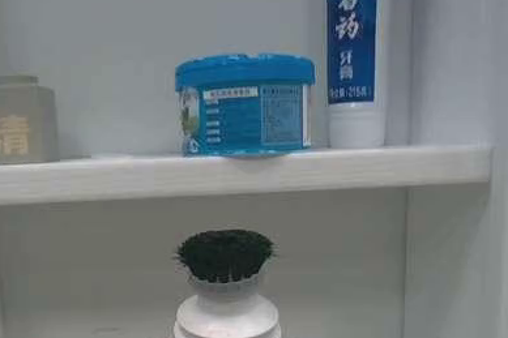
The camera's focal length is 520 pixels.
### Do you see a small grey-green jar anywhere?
yes

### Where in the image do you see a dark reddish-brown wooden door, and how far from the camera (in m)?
There isn't a dark reddish-brown wooden door in this view.

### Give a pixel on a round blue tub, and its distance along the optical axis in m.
(247,106), 0.23 m

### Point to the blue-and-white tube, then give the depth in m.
(353,29), 0.28 m

